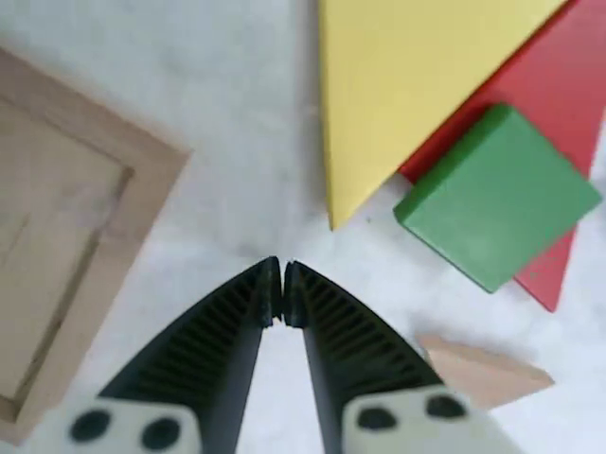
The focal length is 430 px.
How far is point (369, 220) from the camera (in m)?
0.14
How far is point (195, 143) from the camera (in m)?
0.13
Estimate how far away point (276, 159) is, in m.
0.13
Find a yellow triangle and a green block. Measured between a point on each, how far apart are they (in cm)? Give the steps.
Yellow triangle: pixel (417, 85), depth ≈ 12.2 cm
Green block: pixel (497, 194), depth ≈ 12.2 cm
Difference across the image ≈ 3.8 cm
Depth difference = 12.2 - 12.2 = 0.0 cm
Distance = sqrt(difference across the image^2 + depth difference^2) = sqrt(3.8^2 + 0.0^2) = 3.8 cm
